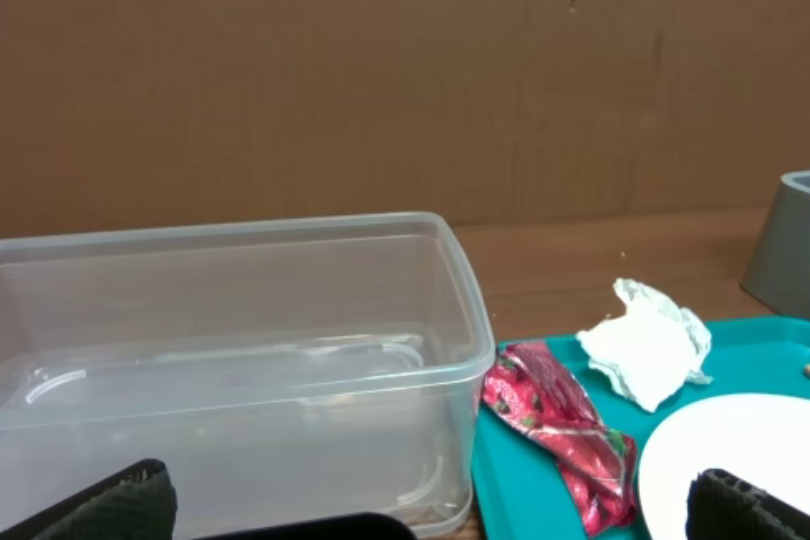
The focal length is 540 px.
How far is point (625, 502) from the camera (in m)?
0.273
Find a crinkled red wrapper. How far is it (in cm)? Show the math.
Position in the image: (537, 398)
Endpoints: (504, 350), (633, 518)
Apparent size = sqrt((633 - 504)**2 + (518 - 350)**2) = 212 px
Actual size ~ 12.5 cm
Distance = focal length * actual size / apparent size = 540 * 12.5 / 212 = 31.8 cm
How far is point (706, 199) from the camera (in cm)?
65.0
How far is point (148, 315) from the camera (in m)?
0.386
